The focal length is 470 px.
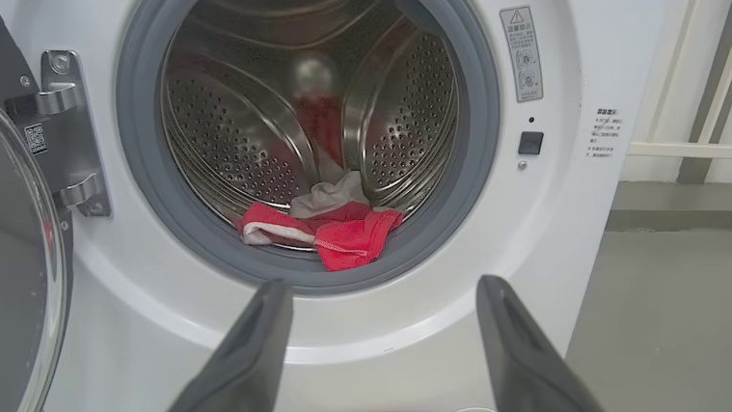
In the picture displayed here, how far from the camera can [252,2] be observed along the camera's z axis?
712 millimetres

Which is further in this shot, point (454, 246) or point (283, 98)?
point (283, 98)

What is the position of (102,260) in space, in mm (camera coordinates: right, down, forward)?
(-249, 53, 446)

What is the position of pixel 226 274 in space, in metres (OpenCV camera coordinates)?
(-0.141, 0.071, 0.473)

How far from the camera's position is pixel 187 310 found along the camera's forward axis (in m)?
0.480

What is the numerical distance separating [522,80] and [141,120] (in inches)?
13.18

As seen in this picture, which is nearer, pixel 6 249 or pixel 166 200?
pixel 6 249

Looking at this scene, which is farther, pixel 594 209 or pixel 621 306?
pixel 621 306

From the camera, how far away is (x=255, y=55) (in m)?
0.745

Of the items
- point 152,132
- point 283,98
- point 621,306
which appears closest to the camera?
point 152,132

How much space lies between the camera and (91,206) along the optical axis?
0.426 m

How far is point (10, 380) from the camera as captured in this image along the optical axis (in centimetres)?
27.5

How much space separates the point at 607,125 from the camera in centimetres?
43.7

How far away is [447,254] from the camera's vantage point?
494 mm

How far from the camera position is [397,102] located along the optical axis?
0.770m

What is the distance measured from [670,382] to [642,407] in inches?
4.16

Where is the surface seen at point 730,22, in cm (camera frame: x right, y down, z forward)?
(112.4, -56.9, 142.1)

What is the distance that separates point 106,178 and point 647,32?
491 millimetres

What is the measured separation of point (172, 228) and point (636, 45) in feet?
1.478

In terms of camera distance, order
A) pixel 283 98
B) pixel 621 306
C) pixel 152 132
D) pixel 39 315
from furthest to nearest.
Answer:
1. pixel 621 306
2. pixel 283 98
3. pixel 152 132
4. pixel 39 315

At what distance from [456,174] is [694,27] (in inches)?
55.25

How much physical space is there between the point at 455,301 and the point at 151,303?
1.041 feet

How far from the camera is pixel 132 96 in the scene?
0.400 metres
